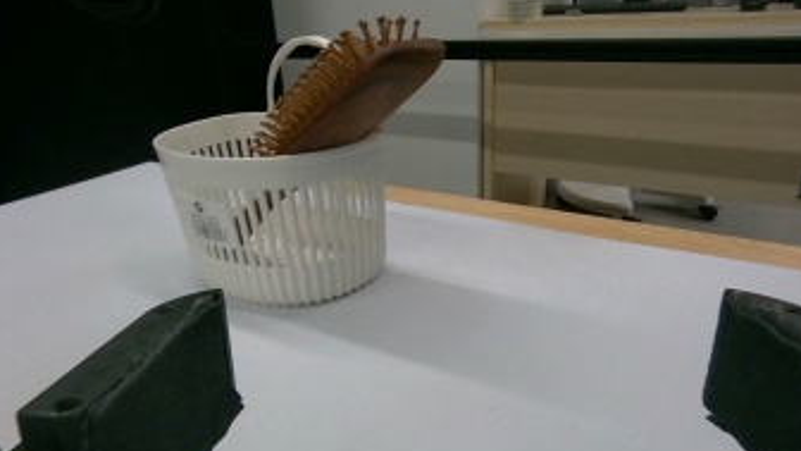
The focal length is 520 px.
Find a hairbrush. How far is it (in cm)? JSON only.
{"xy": [368, 72], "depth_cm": 25.1}
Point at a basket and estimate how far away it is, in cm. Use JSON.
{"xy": [282, 218], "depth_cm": 30.2}
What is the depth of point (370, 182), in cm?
32.8
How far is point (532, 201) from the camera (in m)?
1.960
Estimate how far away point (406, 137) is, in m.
1.646
